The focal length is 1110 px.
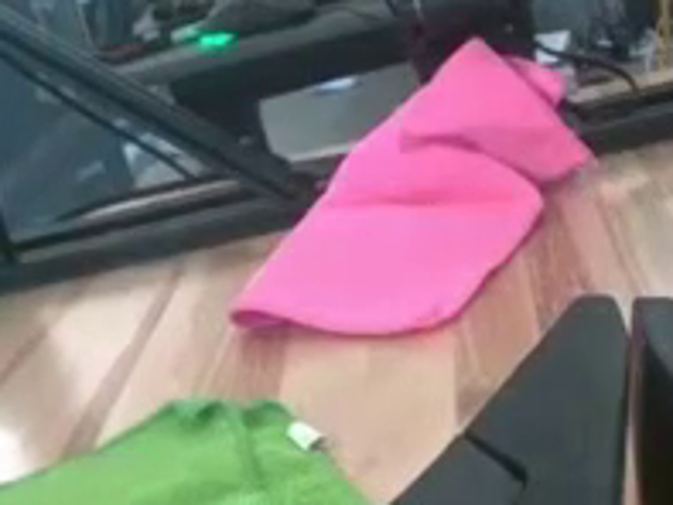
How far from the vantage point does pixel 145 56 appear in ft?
3.929

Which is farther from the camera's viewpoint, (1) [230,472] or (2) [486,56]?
(2) [486,56]

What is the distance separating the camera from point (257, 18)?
1175 millimetres

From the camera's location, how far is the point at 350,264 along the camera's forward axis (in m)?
0.655

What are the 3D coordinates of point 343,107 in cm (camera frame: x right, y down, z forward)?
(1.0, -14.1, 108.0)

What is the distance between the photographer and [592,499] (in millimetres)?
66

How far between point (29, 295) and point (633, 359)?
2.464 feet

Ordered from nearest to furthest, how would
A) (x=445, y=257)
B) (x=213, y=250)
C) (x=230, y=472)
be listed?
(x=230, y=472) < (x=445, y=257) < (x=213, y=250)

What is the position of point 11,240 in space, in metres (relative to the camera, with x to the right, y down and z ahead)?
(-0.221, -0.011, 0.824)

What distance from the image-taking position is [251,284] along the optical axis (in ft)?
2.139

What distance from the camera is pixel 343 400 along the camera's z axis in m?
0.533

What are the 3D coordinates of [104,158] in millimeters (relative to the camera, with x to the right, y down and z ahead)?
(-170, -73, 875)

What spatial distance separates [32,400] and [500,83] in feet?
1.063

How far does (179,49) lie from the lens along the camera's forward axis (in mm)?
1172

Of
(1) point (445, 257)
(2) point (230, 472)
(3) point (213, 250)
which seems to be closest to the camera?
(2) point (230, 472)

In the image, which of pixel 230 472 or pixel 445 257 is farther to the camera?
pixel 445 257

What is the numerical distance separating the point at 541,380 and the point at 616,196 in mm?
606

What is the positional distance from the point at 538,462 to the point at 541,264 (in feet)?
1.802

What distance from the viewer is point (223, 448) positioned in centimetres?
49.4

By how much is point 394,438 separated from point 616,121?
354mm

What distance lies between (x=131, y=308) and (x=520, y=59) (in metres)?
0.296

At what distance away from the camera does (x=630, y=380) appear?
0.283ft
